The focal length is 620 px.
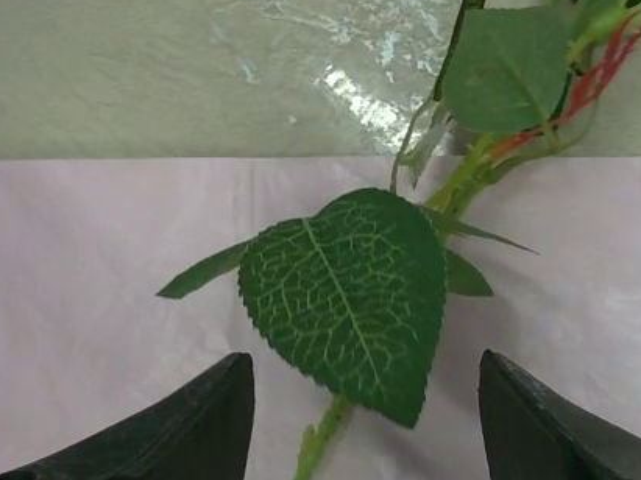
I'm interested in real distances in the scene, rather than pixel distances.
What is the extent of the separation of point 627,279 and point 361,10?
0.381 ft

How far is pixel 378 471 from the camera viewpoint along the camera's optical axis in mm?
187

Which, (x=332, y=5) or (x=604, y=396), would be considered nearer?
(x=604, y=396)

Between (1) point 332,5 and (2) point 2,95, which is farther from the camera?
(2) point 2,95

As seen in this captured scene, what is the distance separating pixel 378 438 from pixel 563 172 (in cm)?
9.8

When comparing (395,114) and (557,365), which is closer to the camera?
(557,365)

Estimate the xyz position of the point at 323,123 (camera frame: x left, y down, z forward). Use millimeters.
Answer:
(-1, -37, 201)

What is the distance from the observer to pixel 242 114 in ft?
0.688

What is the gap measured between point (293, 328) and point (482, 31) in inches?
2.86

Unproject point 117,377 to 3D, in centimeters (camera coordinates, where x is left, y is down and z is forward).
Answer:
(7.0, 4.8, 21.6)

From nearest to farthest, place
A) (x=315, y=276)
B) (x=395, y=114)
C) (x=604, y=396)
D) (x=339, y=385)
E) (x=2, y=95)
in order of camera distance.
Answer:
(x=339, y=385), (x=315, y=276), (x=604, y=396), (x=395, y=114), (x=2, y=95)

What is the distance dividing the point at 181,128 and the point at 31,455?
0.130 m

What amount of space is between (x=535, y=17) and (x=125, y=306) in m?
0.158

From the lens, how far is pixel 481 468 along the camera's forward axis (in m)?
0.177

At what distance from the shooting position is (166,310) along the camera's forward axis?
0.212 meters

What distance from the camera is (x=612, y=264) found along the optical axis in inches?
6.71

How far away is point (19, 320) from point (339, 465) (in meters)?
0.128

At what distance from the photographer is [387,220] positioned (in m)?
0.114

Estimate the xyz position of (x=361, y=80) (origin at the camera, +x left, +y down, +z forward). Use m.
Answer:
(-0.013, -0.050, 0.198)

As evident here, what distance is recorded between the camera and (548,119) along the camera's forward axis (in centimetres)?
14.8

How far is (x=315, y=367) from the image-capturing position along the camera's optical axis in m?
0.095

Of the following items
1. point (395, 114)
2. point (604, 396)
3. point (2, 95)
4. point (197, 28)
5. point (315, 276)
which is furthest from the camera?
point (2, 95)

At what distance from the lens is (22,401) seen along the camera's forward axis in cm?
22.7
